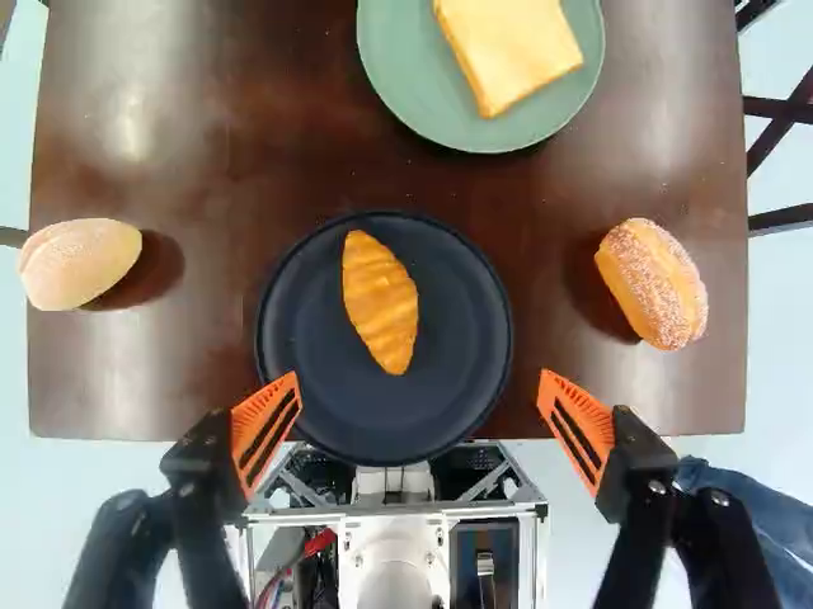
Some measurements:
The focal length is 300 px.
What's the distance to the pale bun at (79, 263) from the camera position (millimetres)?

263 millimeters

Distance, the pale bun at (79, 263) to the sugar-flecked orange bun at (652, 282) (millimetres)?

517 millimeters

